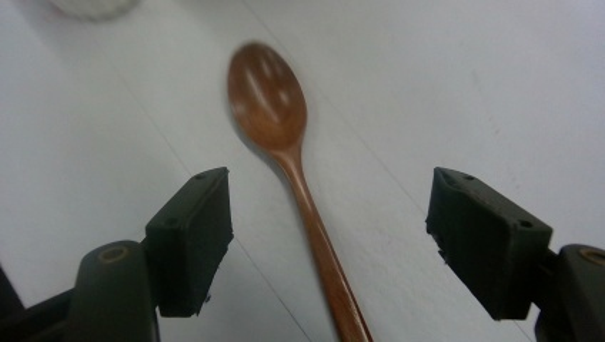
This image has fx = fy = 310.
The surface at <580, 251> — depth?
6.3 cm.
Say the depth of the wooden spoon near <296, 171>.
18.2 cm.
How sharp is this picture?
It is a little soft and blurry, especially toward the top.
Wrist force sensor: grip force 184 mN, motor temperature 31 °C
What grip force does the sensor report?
184 mN
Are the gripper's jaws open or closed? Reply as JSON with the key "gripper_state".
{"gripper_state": "open"}
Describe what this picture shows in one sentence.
A brown wooden spoon lies on a pale surface between the two dark jaws of a gripper.
